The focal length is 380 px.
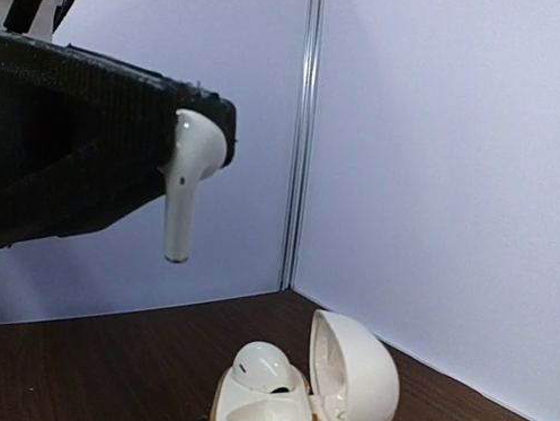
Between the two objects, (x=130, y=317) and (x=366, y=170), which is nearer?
(x=130, y=317)

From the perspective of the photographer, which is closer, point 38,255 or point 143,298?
point 38,255

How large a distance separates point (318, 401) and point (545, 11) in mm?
658

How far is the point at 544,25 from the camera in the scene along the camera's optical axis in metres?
0.454

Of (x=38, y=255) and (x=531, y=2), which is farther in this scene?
(x=38, y=255)

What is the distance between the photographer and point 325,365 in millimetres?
87

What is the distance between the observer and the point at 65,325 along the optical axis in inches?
22.52

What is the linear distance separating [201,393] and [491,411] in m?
0.439

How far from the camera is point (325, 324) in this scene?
0.094m

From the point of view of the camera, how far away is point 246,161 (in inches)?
33.02

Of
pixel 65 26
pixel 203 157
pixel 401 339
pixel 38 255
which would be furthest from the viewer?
pixel 401 339

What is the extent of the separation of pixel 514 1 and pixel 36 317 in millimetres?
1030

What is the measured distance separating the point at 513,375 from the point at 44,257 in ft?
2.765

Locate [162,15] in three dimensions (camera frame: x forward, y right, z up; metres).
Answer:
(0.656, -0.221, 0.383)

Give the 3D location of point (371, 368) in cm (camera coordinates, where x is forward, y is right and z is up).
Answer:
(6.7, 1.8, -3.0)

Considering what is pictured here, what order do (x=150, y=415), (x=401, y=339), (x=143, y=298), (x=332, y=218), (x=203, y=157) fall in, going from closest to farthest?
(x=203, y=157)
(x=150, y=415)
(x=401, y=339)
(x=143, y=298)
(x=332, y=218)

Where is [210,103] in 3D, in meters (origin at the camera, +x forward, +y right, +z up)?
(0.082, -0.015, 0.024)

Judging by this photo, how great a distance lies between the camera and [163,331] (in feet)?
2.048

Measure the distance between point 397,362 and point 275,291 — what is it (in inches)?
16.58

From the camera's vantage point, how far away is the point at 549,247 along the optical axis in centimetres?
47.1

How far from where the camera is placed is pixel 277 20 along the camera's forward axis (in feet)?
2.654

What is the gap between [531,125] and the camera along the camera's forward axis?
0.493 meters

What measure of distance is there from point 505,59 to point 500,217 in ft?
0.838
